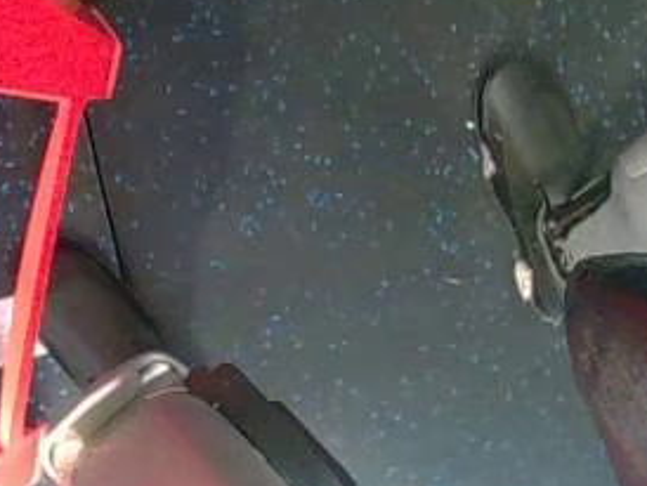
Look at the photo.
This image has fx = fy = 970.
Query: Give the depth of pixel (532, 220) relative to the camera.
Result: approximately 69.0 cm
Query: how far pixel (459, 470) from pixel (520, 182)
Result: approximately 22.1 cm
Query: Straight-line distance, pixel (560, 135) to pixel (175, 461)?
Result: approximately 47.8 cm
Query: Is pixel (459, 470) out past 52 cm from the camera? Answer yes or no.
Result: yes
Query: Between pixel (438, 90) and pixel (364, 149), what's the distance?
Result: approximately 6.6 cm
